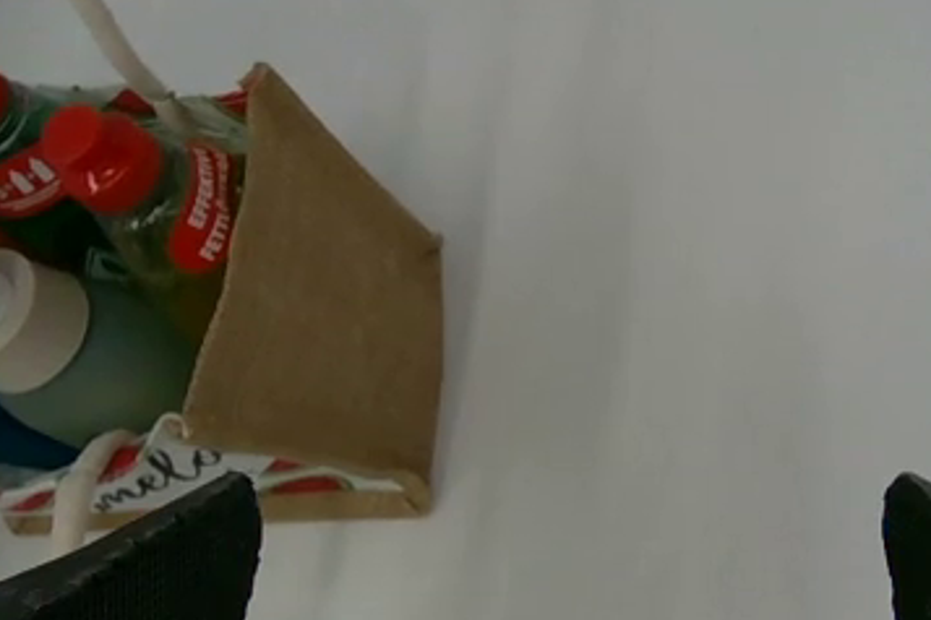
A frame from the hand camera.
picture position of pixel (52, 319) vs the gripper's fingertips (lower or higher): Higher
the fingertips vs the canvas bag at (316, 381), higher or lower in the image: Lower
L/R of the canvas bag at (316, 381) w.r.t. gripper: Left
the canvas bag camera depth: 385 mm
